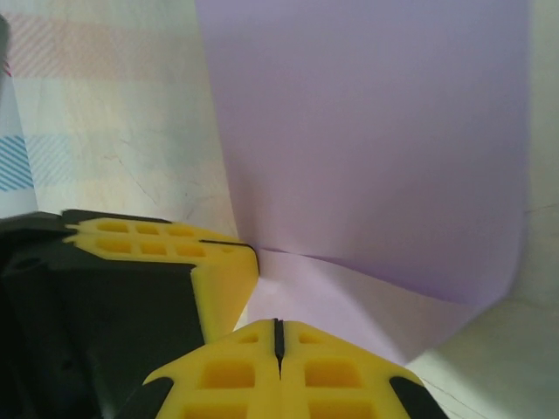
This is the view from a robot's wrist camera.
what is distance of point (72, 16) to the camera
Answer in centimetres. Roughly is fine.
24 cm
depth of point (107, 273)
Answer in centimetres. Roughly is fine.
9 cm
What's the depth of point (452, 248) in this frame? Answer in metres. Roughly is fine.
0.08 m
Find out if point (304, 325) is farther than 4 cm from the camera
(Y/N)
Y
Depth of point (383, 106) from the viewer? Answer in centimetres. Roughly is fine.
9 cm
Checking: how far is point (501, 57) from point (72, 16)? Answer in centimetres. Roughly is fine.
27 cm
